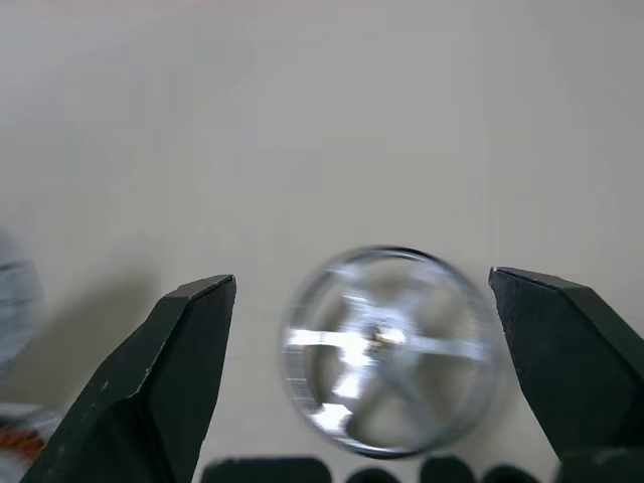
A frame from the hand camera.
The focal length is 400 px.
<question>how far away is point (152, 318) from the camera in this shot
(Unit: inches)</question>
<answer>2.8 in</answer>
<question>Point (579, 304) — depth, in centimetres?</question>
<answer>7.3 cm</answer>
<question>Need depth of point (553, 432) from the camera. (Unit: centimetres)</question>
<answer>7.6 cm</answer>
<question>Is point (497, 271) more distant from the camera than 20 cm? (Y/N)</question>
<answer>N</answer>
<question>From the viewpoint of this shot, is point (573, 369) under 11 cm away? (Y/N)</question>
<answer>Y</answer>
